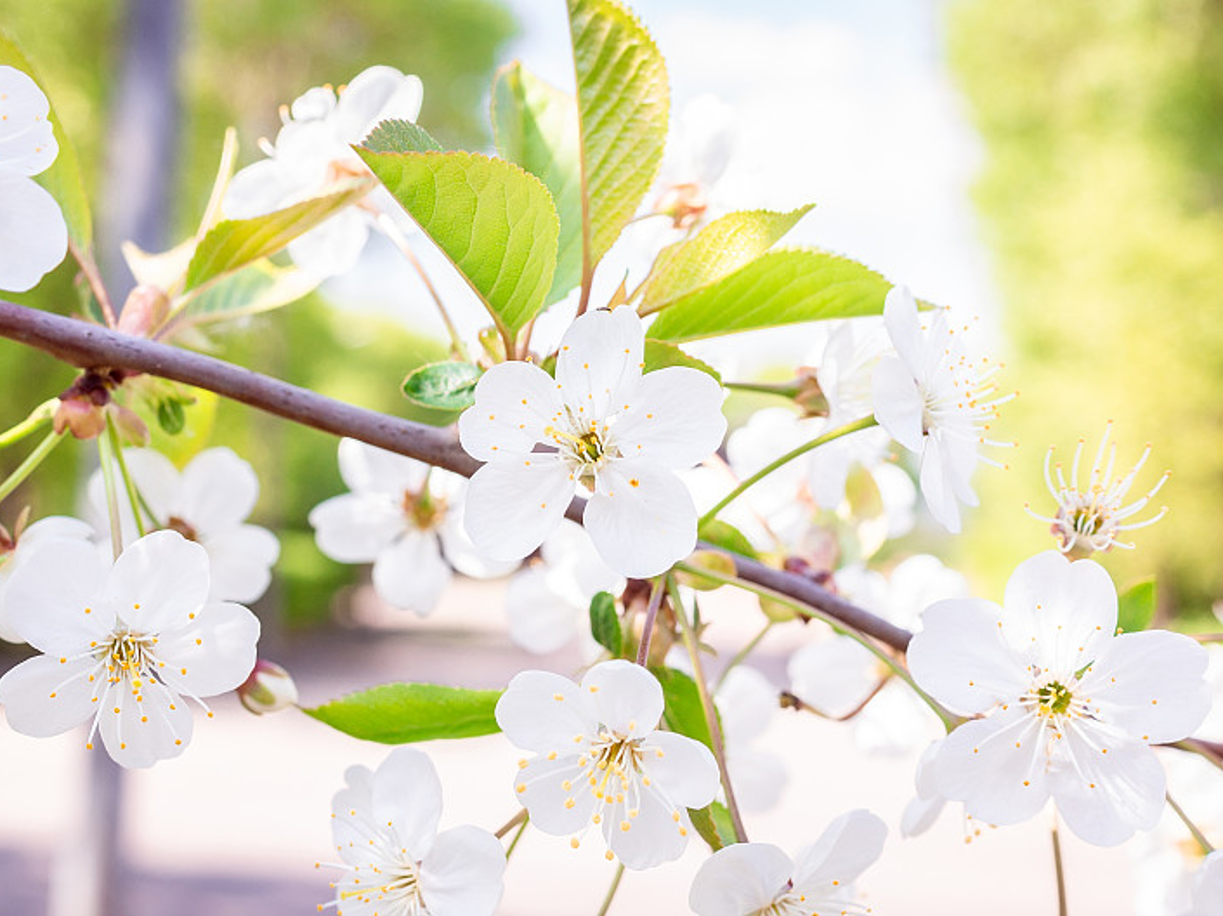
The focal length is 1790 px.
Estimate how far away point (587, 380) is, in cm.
18.5
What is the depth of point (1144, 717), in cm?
18.4
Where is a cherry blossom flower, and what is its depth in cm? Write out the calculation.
Position in the image: (1059, 700)
Endpoints: (930, 606), (1163, 779)
Size in pixels = √((1163 - 930)² + (779 - 606)²) = 290 px
Physical size ≈ 3.0 cm
Depth = focal length × physical size / size in pixels = 1790 × 3.0 / 290 = 18.5 cm
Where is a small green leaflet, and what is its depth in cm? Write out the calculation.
Position in the image: (774, 295)
Endpoints: (649, 327), (883, 276)
Size in pixels = √((883 - 649)² + (327 - 276)²) = 239 px
Physical size ≈ 2.7 cm
Depth = focal length × physical size / size in pixels = 1790 × 2.7 / 239 = 20.2 cm
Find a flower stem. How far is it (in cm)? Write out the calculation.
Position in the image: (830, 621)
Endpoints: (680, 562), (961, 722)
Size in pixels = √((961 - 680)² + (722 - 562)²) = 323 px
Physical size ≈ 3.4 cm
Depth = focal length × physical size / size in pixels = 1790 × 3.4 / 323 = 18.8 cm
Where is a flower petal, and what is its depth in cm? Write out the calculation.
Position in the image: (965, 656)
Endpoints: (925, 609), (1003, 701)
Size in pixels = √((1003 - 925)² + (701 - 609)²) = 121 px
Physical size ≈ 1.2 cm
Depth = focal length × physical size / size in pixels = 1790 × 1.2 / 121 = 17.8 cm
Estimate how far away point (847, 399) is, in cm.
21.8
